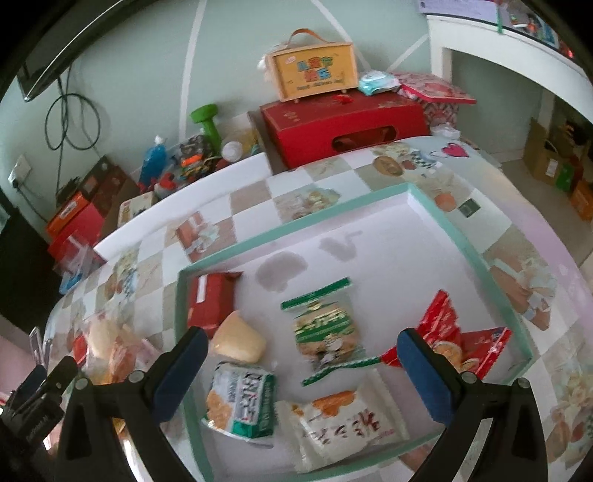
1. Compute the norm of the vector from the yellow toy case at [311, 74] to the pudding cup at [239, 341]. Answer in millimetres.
The distance is about 553 mm.
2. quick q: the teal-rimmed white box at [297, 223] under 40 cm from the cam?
Yes
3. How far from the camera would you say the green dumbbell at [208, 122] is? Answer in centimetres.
I'd say 46.8 cm.
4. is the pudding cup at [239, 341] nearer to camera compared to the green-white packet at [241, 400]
No
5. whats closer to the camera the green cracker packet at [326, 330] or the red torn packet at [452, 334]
Looks like the red torn packet.
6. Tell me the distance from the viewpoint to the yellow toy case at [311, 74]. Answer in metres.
I'd say 0.399 m.
